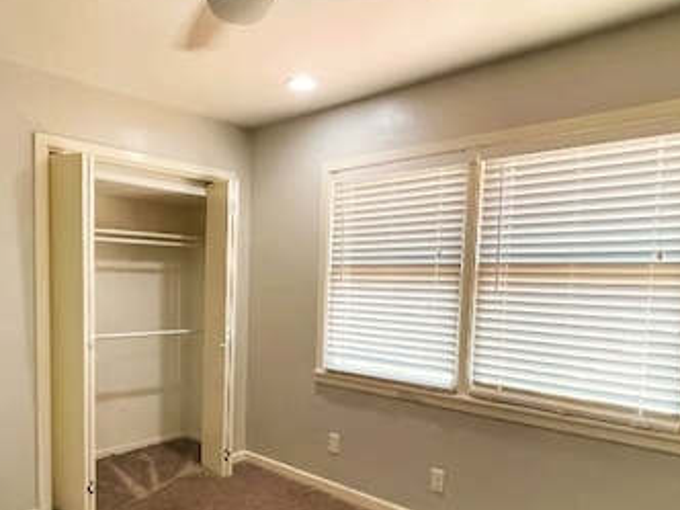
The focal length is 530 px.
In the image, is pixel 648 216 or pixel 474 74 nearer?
pixel 648 216

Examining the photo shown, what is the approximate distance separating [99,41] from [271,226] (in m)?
1.61

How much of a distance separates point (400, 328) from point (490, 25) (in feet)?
5.06

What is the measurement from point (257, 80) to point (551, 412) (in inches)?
89.4

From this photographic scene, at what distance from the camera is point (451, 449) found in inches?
109

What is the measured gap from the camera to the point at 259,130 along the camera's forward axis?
392cm

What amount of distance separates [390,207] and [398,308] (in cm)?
59

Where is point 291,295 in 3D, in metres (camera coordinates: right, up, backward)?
(-0.34, -0.30, -3.59)

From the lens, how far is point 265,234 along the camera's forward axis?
12.4ft

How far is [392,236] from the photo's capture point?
314 cm

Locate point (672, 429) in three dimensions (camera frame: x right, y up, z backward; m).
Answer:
(1.33, -0.72, -2.16)

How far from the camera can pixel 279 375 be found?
11.8 ft

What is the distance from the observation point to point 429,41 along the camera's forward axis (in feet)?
8.44

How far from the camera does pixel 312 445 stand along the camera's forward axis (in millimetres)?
3379

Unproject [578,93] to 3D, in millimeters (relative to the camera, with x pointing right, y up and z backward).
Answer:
(1025, 677, -2535)

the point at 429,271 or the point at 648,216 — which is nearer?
the point at 648,216

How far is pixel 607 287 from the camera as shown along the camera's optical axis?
2386 millimetres

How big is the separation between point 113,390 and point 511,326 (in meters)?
2.86

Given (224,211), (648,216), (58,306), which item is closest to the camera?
(648,216)

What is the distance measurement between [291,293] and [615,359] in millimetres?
1978

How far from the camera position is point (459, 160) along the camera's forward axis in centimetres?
290

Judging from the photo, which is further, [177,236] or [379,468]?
[177,236]

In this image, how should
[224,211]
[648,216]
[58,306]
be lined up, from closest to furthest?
[648,216] → [58,306] → [224,211]
